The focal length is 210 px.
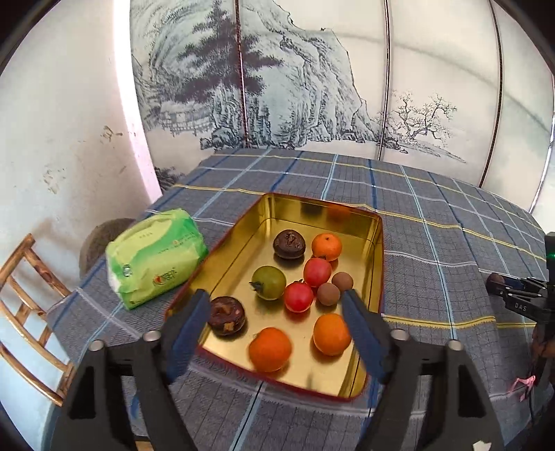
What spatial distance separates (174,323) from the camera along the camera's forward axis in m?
0.08

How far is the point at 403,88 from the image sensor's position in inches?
19.49

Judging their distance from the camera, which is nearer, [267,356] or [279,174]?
[267,356]

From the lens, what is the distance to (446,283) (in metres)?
0.23

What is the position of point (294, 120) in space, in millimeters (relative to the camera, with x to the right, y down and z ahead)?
(64, -399, 660)

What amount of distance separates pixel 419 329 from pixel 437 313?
0.131 feet

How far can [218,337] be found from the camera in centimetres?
19.6

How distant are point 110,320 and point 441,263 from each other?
18.68 inches

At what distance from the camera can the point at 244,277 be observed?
10.11 inches

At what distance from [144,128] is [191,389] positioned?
99.3cm

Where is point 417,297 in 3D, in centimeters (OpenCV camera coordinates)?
(17.6, 7.7, 21.7)

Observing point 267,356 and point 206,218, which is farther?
point 206,218

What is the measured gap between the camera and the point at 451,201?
1.315ft

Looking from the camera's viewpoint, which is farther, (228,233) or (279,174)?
(279,174)

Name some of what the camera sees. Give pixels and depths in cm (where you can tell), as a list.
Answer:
- orange [269, 349]: 15.4 cm
- green tissue pack [156, 256]: 21.6 cm
- gold tin [376, 250]
- wooden chair [24, 298]
- green fruit [269, 282]: 21.4 cm

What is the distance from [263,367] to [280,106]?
73.0 centimetres

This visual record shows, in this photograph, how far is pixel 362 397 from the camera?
0.459 feet

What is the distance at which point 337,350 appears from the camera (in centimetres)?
16.3
